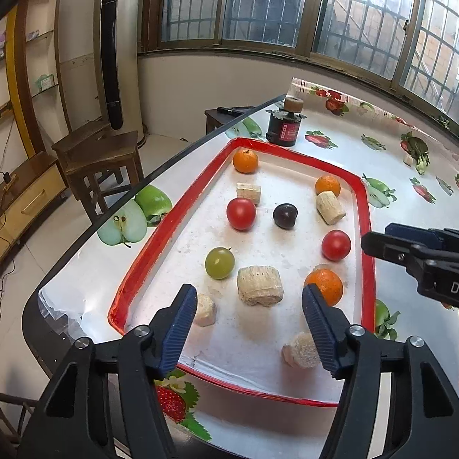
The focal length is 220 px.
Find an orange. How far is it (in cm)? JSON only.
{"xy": [325, 279], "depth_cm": 17.0}
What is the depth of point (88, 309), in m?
0.146
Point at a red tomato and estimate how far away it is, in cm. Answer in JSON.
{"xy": [241, 209], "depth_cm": 21.8}
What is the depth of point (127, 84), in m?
1.242
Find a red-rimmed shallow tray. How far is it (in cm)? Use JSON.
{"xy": [237, 352], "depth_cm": 15.3}
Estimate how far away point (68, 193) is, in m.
1.232
